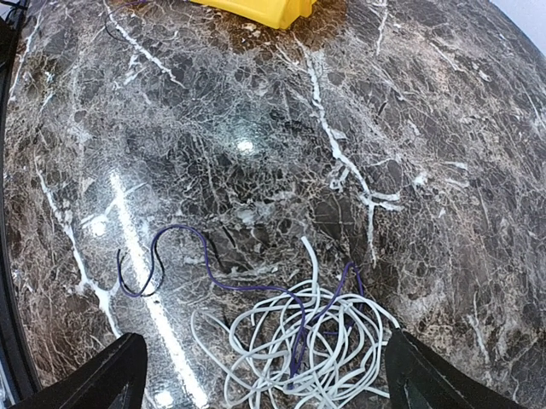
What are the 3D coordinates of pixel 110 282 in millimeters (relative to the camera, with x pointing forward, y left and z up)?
(203, 121, -61)

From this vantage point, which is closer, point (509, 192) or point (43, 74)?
point (509, 192)

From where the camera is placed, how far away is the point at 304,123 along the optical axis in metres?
0.23

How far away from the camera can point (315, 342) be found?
0.18 metres

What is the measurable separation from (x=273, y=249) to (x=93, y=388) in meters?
0.15

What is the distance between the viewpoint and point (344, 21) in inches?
10.24

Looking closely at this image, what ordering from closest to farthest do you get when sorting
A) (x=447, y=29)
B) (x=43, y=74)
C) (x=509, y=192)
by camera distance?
1. (x=509, y=192)
2. (x=447, y=29)
3. (x=43, y=74)

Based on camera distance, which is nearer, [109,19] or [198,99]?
[198,99]

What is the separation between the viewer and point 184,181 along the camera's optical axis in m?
0.22

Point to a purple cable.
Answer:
(212,277)

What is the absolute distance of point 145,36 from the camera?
0.28 meters

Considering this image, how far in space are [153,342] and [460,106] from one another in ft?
1.08

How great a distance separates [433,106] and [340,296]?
186 mm

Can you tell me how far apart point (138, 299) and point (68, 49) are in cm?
34.2

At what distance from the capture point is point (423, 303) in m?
0.18

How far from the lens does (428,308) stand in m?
0.18

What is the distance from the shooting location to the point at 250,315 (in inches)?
7.48

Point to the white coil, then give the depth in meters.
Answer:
(316, 354), 0.178 meters

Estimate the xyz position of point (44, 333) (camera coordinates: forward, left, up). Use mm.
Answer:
(194, 198, -115)
